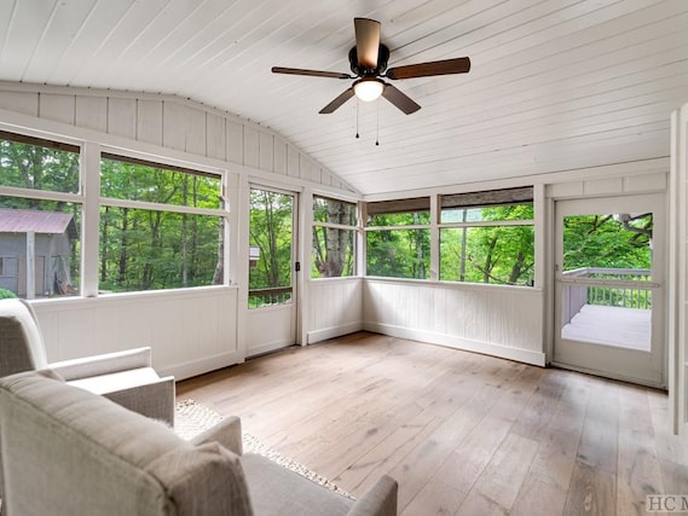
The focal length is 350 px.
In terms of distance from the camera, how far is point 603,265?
3.68 meters

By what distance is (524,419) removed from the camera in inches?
105

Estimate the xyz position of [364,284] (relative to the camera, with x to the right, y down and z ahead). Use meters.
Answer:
(0.32, 0.42, 5.56)

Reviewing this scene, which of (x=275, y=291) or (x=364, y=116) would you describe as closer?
(x=364, y=116)

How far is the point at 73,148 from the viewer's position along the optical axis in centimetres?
275

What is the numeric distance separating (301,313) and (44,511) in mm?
3954

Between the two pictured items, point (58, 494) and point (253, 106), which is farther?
point (253, 106)

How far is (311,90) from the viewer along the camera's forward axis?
3.06 metres

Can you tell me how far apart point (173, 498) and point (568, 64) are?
314 cm

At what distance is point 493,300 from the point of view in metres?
4.27

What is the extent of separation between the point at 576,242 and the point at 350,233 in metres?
2.96

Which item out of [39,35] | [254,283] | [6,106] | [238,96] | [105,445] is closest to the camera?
[105,445]

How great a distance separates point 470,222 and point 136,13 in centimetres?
393

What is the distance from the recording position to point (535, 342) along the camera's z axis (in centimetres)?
396

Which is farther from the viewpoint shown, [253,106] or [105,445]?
[253,106]

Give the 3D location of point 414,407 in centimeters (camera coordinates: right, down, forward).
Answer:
(57, 122, 285)

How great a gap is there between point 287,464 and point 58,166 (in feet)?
9.10

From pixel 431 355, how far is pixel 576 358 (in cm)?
153

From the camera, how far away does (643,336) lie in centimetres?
348

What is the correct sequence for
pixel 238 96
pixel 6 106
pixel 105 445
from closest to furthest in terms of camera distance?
pixel 105 445
pixel 6 106
pixel 238 96

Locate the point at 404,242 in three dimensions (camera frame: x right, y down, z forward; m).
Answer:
(0.90, -0.24, 5.24)

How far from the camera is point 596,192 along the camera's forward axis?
3619mm

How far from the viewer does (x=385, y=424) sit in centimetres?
257
